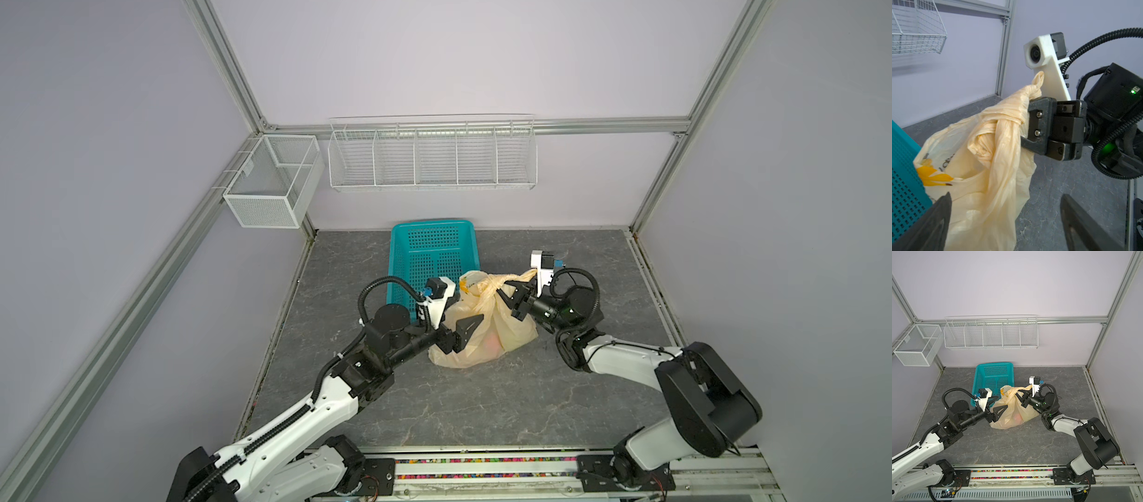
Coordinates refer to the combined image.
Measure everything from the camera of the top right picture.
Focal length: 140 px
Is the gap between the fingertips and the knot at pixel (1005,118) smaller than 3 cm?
no

